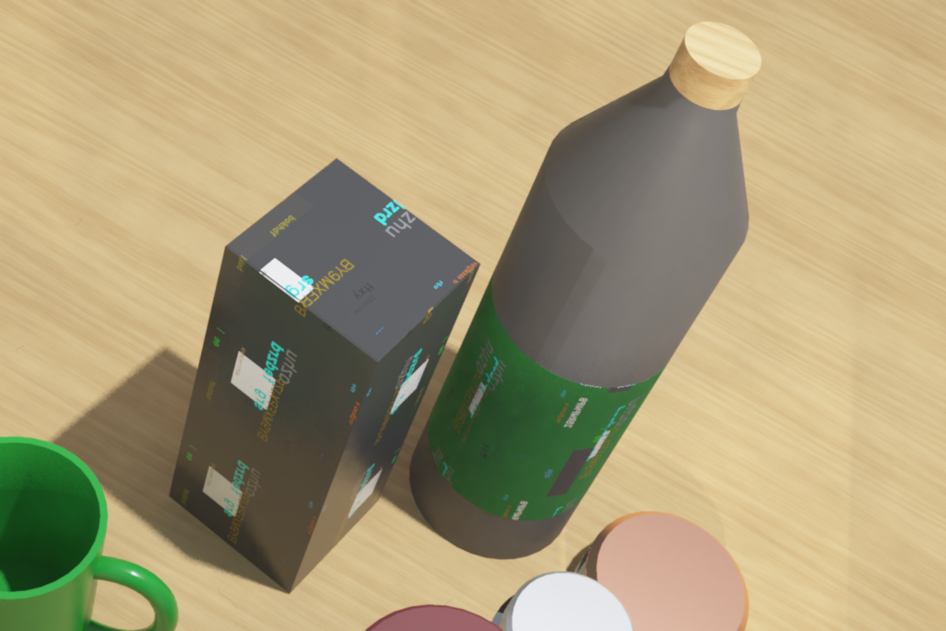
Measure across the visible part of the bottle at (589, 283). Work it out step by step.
Actual size ≈ 8.5 cm
Edge pixels: (511, 234), (681, 341)
Size in the image = √((681 - 511)² + (341 - 234)²) = 201 px
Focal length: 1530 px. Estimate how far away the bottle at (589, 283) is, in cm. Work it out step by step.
Distance from the camera = focal length · actual size / size in the image = 1530 · 8.5 / 201 = 64.7 cm
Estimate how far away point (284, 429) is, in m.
0.646
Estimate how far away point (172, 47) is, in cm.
92.7
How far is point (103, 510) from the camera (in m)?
0.613
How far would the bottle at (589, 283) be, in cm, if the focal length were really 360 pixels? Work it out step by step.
Distance from the camera = focal length · actual size / size in the image = 360 · 8.5 / 201 = 15.2 cm
